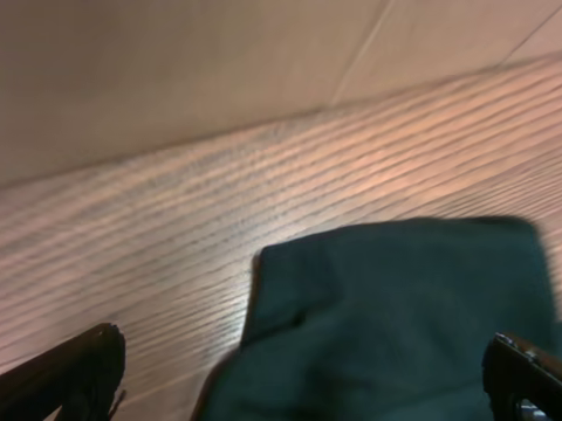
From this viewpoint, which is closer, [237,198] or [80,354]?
[80,354]

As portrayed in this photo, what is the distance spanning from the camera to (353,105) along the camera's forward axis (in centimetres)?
24.6

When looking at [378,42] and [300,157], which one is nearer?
[378,42]

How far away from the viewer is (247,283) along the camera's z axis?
0.666ft

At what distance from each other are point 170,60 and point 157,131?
5.6 cm

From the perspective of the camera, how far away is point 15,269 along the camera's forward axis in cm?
19.2

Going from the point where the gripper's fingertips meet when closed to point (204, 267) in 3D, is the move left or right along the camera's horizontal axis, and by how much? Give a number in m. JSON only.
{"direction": "left", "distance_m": 0.046}

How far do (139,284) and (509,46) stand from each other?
0.28 meters

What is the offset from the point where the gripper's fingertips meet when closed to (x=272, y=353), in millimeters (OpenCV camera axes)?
(-10, 38, 97)

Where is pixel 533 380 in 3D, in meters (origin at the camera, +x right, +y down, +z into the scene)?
(0.051, 0.034, 0.072)

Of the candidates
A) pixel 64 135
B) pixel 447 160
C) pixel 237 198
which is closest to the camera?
pixel 64 135

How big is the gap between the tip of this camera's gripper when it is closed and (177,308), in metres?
0.12

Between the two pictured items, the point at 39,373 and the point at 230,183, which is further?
the point at 230,183

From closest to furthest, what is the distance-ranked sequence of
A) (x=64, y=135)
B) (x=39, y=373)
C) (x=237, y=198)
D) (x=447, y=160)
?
(x=39, y=373) < (x=64, y=135) < (x=237, y=198) < (x=447, y=160)

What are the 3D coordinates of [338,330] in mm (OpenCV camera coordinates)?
(31, 64, 200)

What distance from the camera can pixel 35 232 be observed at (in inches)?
7.82

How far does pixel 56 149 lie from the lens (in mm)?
184

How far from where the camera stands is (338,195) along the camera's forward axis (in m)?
0.23

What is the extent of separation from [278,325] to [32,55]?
152 mm

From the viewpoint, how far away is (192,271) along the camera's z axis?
20.2 centimetres

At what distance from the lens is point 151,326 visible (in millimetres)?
191

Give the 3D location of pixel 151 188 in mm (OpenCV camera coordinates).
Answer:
(-70, -12, 213)

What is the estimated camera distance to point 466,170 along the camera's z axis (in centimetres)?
24.3

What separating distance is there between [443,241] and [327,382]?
0.11 metres

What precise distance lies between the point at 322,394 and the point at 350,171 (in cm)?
12.6

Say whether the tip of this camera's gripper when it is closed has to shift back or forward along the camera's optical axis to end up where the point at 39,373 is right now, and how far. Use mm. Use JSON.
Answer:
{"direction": "back", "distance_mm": 25}

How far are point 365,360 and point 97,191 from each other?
0.551 feet
